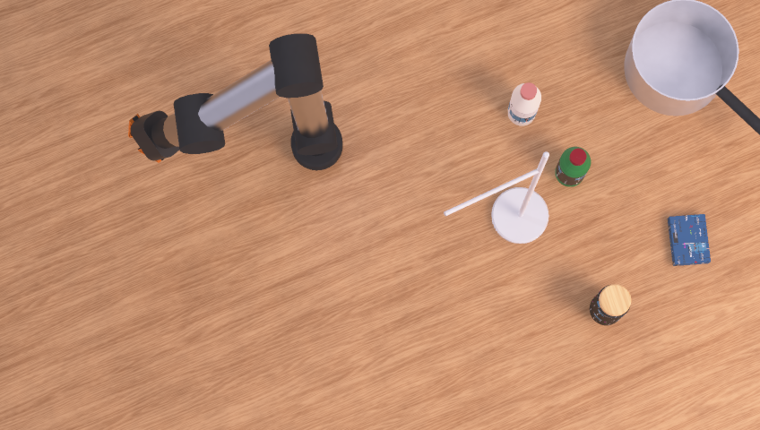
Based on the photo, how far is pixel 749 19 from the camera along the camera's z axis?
113.70 inches

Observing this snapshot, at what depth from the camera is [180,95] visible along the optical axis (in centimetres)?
286.1

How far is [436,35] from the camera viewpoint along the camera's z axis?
2884 millimetres

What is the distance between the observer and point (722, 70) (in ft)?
9.377

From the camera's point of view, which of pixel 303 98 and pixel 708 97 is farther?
pixel 708 97

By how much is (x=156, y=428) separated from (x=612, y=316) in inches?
34.08

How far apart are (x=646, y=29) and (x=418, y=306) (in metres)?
0.710

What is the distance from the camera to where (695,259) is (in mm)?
2767

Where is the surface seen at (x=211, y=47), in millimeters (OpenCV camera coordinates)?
(-330, -328, 2880)

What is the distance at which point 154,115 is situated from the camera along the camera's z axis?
2.526 m

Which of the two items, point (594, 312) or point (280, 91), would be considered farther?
point (594, 312)

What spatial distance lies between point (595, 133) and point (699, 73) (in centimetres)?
23.8

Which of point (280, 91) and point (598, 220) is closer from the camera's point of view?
point (280, 91)

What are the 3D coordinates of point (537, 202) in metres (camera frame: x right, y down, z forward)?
(0.300, -0.023, 2.799)

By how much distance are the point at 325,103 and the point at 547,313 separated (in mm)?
575

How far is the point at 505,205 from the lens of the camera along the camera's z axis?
2798 millimetres

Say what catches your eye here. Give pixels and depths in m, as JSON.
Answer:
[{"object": "box", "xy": [688, 240], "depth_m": 2.775}, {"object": "jar", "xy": [610, 305], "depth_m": 2.644}]

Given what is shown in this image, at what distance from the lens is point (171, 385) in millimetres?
2744
